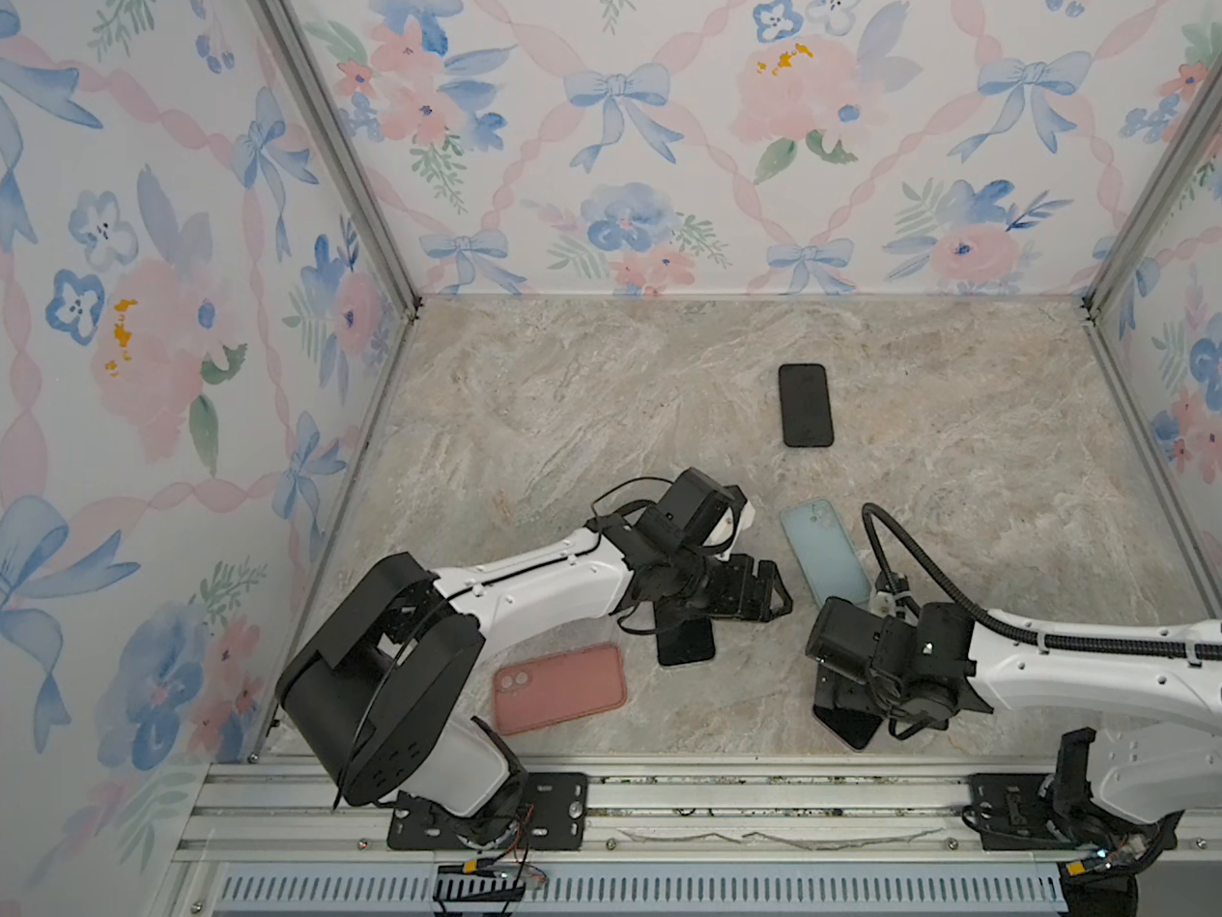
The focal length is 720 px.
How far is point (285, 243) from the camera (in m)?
0.930
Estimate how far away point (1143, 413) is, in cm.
115.1
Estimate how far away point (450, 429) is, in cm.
106.9
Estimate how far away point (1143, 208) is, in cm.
110.5
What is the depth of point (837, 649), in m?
0.656
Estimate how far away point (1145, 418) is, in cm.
114.1
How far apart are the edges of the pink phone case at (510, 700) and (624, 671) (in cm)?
13.4
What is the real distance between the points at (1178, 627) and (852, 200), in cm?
77.4
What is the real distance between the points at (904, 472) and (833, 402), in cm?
15.1
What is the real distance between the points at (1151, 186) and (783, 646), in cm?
86.0
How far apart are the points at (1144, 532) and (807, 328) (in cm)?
56.3
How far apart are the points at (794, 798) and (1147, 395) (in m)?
0.825
